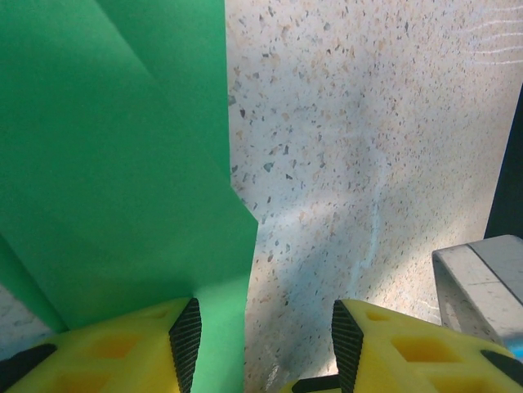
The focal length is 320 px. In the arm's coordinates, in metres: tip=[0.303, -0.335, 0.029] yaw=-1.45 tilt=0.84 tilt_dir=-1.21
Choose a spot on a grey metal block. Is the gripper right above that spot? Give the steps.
Grey metal block: pixel (482, 278)
Spot straight below the gripper: (231, 292)
Gap right in the image ~ 0.032 m
Gap up in the image ~ 0.015 m
Image right, in the arm's axes = (cos(yaw), sin(yaw)) = (cos(-1.45), sin(-1.45)) = (0.121, -0.993)
Image up, in the arm's axes = (-sin(yaw), cos(yaw)) = (0.993, 0.121)
Move = gap right * image right + gap up * image up = 0.032 * (0.121, -0.993) + 0.015 * (0.993, 0.121) = (0.019, -0.030) m
Goal = tip + move = (0.303, -0.335) + (0.019, -0.030) = (0.322, -0.365) m
Length of the move = sqrt(0.019**2 + (-0.030)**2) = 0.036 m
Lined up (within 0.02 m)? 0.036 >= 0.02, so no
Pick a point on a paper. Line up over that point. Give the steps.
Paper: pixel (114, 164)
Spot straight below the gripper: (231, 292)
Gap right in the image ~ -0.033 m
Gap up in the image ~ 0.047 m
Image right, in the arm's axes = (cos(yaw), sin(yaw)) = (cos(-1.45), sin(-1.45)) = (0.121, -0.993)
Image up, in the arm's axes = (-sin(yaw), cos(yaw)) = (0.993, 0.121)
Move = gap right * image right + gap up * image up = -0.033 * (0.121, -0.993) + 0.047 * (0.993, 0.121) = (0.043, 0.038) m
Goal = tip + move = (0.303, -0.335) + (0.043, 0.038) = (0.346, -0.297) m
Length of the move = sqrt(0.043**2 + 0.038**2) = 0.057 m
Already lined up (within 0.02 m)? 0.057 >= 0.02, so no
